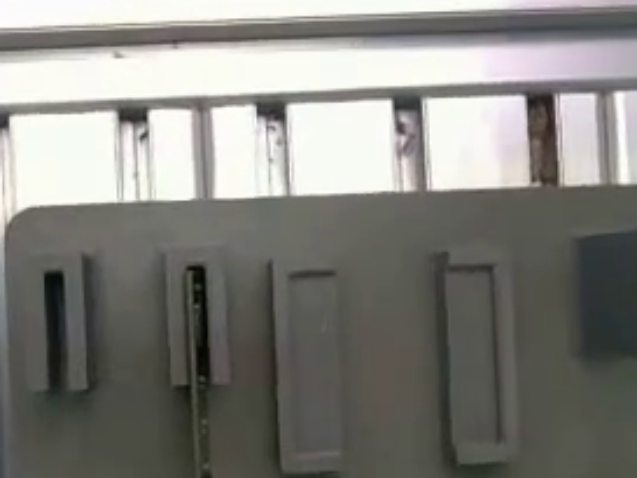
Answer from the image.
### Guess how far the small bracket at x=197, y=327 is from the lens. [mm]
234 mm from the camera.

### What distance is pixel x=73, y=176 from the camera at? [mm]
Its depth is about 260 mm.

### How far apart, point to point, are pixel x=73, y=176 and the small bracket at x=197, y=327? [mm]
Around 62 mm, point to point.

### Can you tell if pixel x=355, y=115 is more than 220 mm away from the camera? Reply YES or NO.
YES

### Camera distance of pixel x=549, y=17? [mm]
Estimated at 285 mm.

